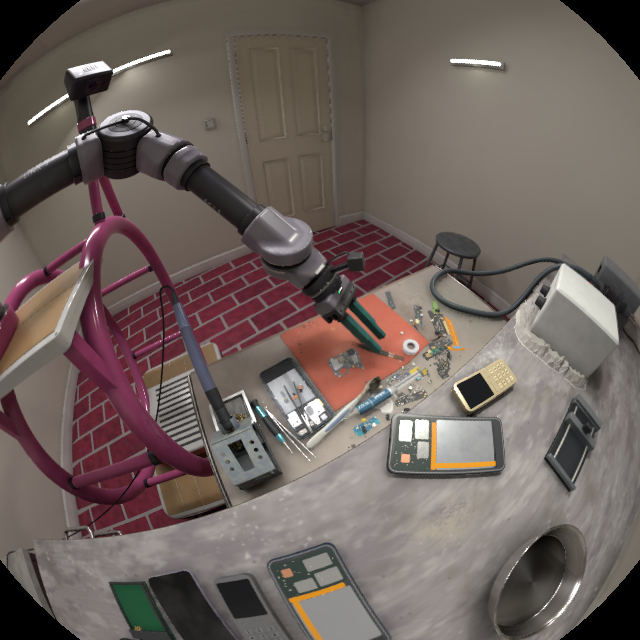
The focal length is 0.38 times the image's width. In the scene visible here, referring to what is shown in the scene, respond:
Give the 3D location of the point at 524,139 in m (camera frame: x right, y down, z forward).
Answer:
(1.205, -1.064, 0.755)

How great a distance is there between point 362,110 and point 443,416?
101.17 inches

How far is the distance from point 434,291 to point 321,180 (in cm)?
195.1

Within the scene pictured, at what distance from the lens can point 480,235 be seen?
1416mm

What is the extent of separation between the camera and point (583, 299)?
229mm

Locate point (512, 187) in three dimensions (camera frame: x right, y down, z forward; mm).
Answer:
(1216, -837, 1013)

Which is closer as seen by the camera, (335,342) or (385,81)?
(335,342)

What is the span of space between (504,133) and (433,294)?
1.388m

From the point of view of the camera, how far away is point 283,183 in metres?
1.889

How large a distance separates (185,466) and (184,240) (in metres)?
1.916

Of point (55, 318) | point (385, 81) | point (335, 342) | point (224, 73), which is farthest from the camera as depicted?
point (385, 81)

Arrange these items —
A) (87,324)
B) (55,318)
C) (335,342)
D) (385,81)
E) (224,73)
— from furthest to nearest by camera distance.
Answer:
(385,81) > (224,73) > (335,342) > (87,324) > (55,318)

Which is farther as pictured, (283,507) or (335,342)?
(335,342)

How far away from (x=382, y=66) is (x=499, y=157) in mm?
1324

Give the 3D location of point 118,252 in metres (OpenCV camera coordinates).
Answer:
(-1.670, -0.559, 1.450)

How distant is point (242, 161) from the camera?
157.7 centimetres

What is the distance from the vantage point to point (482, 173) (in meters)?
1.154

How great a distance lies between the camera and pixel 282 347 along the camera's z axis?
51.1 centimetres

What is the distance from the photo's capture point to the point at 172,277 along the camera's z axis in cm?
187.5

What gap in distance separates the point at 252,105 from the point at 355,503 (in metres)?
2.211

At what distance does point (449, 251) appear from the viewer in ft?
4.043

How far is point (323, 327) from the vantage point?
1.775 ft

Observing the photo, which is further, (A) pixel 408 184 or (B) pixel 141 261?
(A) pixel 408 184
